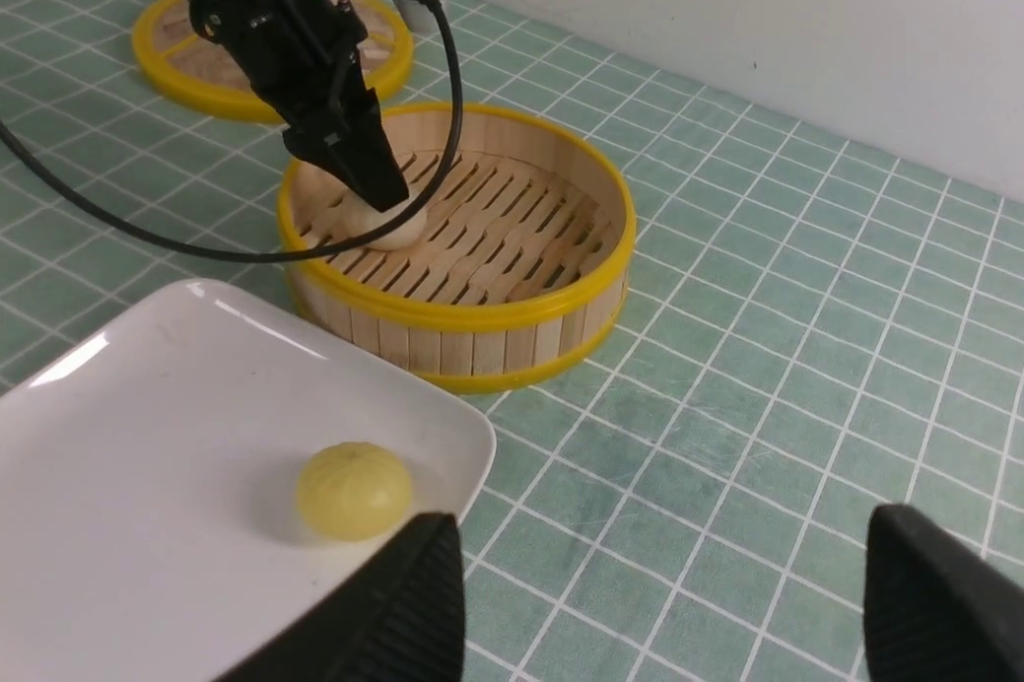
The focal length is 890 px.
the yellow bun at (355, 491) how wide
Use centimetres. 5.5 centimeters.
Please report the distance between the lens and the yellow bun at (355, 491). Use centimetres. 43.7 centimeters.
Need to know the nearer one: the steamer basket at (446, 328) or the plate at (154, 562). The plate.
